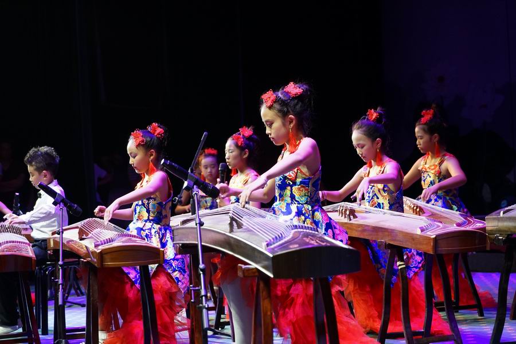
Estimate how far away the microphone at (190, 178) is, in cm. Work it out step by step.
Opposite edges: (161, 163), (218, 195)
Actual size across the line of sight ≈ 28.3 cm
Apparent size = √((218 − 161)² + (195 − 163)²) = 65 px
Focal length ≈ 1270 px
Depth = focal length × actual size ÷ apparent size = 1270 × 28.3 ÷ 65 = 552.9 cm
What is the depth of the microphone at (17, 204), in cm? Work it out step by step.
Opposite edges: (15, 192), (18, 215)
Actual size across the line of sight ≈ 20.0 cm
Apparent size = √((18 − 15)² + (215 − 192)²) = 23 px
Depth = focal length × actual size ÷ apparent size = 1270 × 20.0 ÷ 23 = 1104.3 cm
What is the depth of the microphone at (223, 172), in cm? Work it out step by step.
Opposite edges: (223, 162), (221, 183)
Actual size across the line of sight ≈ 16.2 cm
Apparent size = √((223 − 221)² + (183 − 162)²) = 21 px
Depth = focal length × actual size ÷ apparent size = 1270 × 16.2 ÷ 21 = 979.7 cm
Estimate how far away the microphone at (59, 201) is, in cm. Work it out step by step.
Opposite edges: (38, 186), (81, 214)
Actual size across the line of sight ≈ 30.2 cm
Apparent size = √((81 − 38)² + (214 − 186)²) = 51 px
Depth = focal length × actual size ÷ apparent size = 1270 × 30.2 ÷ 51 = 752.0 cm
